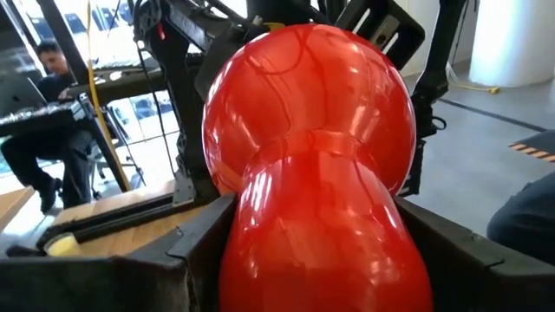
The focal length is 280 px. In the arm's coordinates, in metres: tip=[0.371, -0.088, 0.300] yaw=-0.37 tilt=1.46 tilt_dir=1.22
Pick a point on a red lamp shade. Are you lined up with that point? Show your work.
Red lamp shade: at (309, 130)
Spot straight below the gripper: (306, 208)
Gap right in the image ~ 0.005 m
Gap up in the image ~ 0.005 m
Image right, in the arm's axes = (cos(yaw), sin(yaw)) = (cos(-0.37), sin(-0.37)) = (0.932, -0.362)
Image up, in the arm's axes = (-sin(yaw), cos(yaw)) = (0.362, 0.932)
Move = gap right * image right + gap up * image up = 0.005 * (0.932, -0.362) + 0.005 * (0.362, 0.932) = (0.006, 0.003) m
Target = tip + move = (0.371, -0.088) + (0.006, 0.003) = (0.377, -0.085) m
Length of the move = sqrt(0.006**2 + 0.003**2) = 0.007 m
Lined up (within 0.02 m)? 0.007 < 0.02, so yes
